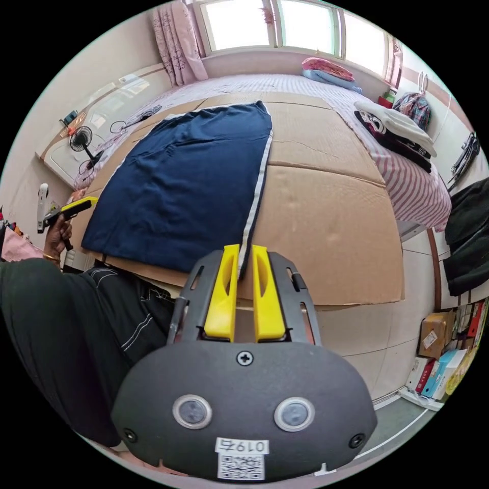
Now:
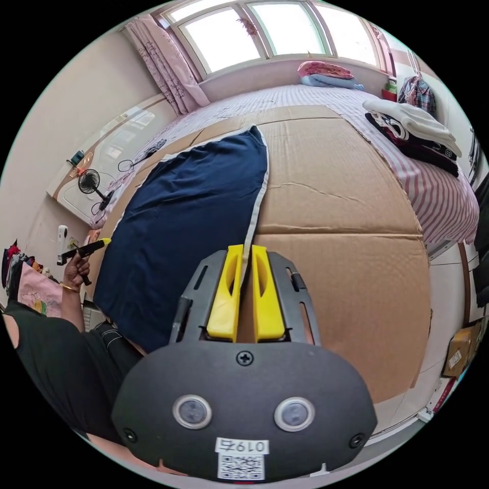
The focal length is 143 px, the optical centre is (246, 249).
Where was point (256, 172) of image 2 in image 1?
[263, 128]
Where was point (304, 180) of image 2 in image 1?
[300, 140]
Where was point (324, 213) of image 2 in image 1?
[314, 159]
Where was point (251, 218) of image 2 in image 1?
[263, 154]
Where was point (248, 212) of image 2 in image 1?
[260, 147]
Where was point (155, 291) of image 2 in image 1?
[169, 206]
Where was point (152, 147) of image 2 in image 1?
[147, 112]
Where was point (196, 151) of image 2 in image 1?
[206, 112]
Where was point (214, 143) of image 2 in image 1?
[223, 108]
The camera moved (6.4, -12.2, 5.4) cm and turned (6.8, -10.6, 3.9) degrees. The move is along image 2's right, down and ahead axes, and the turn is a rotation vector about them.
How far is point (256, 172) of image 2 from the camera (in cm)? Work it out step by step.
Same point in image 1: (263, 128)
Lens distortion: too large to triangulate
Estimated depth ≈ 26.9 cm
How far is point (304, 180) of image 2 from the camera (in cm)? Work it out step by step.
Same point in image 1: (300, 140)
Lens distortion: too large to triangulate
Estimated depth ≈ 23.2 cm
